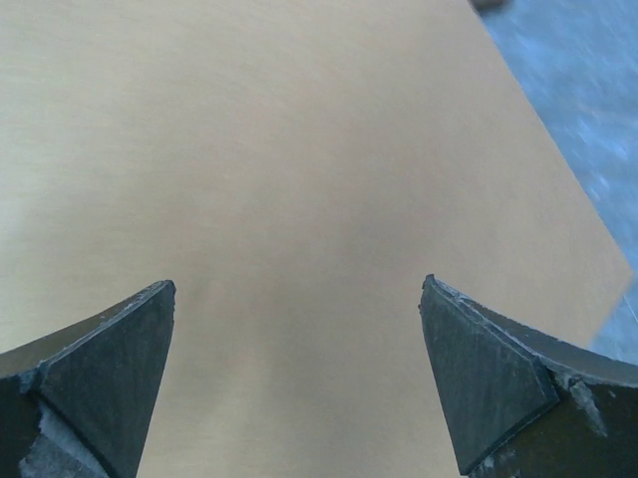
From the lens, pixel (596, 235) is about 306 millimeters away.
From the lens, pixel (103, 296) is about 166 millimeters away.
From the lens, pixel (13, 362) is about 75 millimeters away.
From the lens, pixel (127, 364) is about 105 millimeters away.
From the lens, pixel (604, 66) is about 391 millimeters away.
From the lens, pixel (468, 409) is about 108 millimeters away.
